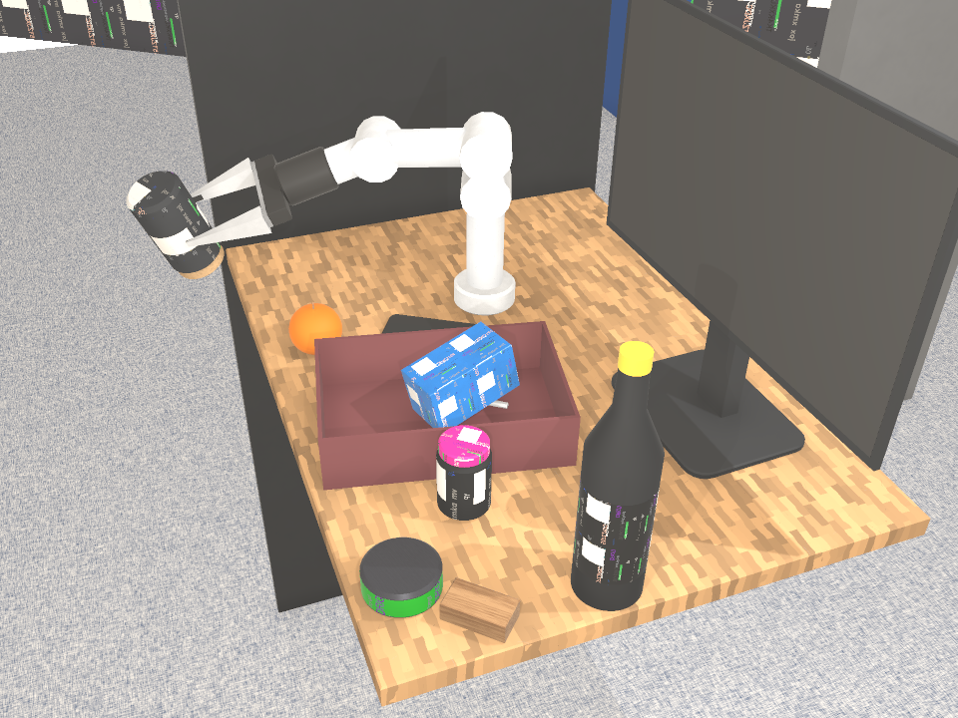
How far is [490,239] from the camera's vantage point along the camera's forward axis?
4.581 ft

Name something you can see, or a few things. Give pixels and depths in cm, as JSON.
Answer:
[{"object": "jar", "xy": [174, 223], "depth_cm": 136.8}, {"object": "box", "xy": [461, 377], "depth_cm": 118.9}]

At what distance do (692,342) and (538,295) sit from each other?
242mm

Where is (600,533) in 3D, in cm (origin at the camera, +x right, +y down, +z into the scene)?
(11.6, 16.7, 95.8)

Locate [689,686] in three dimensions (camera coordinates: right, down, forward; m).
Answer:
(0.418, 0.653, 1.986)

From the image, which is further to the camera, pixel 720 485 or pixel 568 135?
pixel 568 135

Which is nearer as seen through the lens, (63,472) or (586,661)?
(586,661)

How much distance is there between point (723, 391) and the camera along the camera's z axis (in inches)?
48.59

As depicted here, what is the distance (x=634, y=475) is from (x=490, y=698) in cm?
119.8

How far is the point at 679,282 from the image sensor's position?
4.118 feet

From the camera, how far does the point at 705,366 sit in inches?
49.68

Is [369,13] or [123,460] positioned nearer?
[369,13]

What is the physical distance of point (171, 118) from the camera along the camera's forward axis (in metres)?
4.233

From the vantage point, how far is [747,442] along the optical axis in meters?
1.217

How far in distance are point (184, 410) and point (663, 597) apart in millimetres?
1906

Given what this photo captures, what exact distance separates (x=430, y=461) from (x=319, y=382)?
168 mm

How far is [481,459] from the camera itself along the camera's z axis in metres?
1.069

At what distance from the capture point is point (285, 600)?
210.9cm
